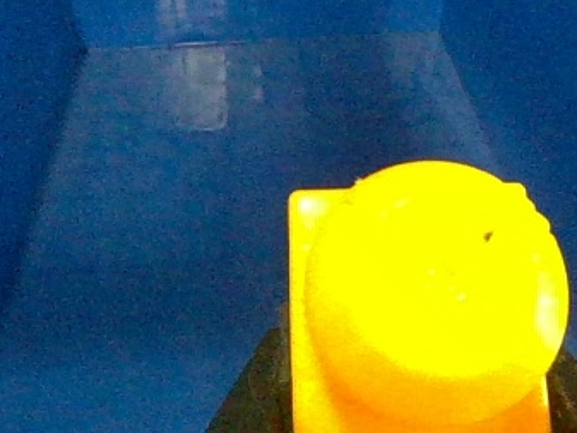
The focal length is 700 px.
Prompt: Can you tell how far the empty blue bin @ [223, 134] is from the camera? I need it in inches. Round it. Return JSON.
Response: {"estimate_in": 20}

Prompt: Can you tell how far pixel [31, 298] is from the camera? I need it in inches. Round it. Return JSON.
Response: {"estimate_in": 16}

Prompt: Can you tell how far pixel [324, 33] is from the camera? I need it in inches. Round it. Return JSON.
Response: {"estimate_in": 23}

Prompt: Can you tell how far pixel [158, 216] is from the camera? I need it in inches. Round it. Return JSON.
Response: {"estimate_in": 18}

Prompt: Can you tell how far pixel [214, 221] is from the camera? I need it in inches. Round it. Return JSON.
Response: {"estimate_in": 18}

Prompt: Can you tell how far pixel [345, 67] is from the camera? I need it in inches. Round it. Return JSON.
Response: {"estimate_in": 22}

Prompt: What is the distance between the empty blue bin @ [223, 134] and pixel [31, 298], measured point to point? I need it in inches. Round it. Return JSON.
Response: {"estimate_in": 7}

